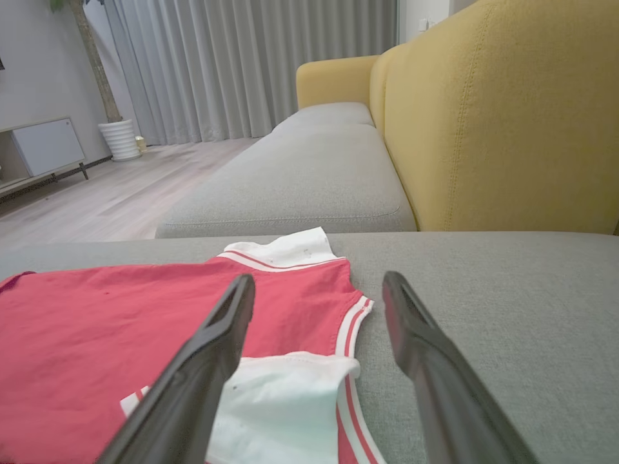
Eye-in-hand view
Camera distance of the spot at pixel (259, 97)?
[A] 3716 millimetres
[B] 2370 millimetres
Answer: A
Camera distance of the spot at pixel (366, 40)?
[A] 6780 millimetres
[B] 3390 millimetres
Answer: B
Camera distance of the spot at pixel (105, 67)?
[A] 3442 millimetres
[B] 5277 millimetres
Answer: A
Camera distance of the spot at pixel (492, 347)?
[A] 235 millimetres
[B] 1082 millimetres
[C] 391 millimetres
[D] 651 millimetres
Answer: A
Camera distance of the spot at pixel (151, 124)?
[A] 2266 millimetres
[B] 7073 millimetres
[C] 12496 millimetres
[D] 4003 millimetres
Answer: D
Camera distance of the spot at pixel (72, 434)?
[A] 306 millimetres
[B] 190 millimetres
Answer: B
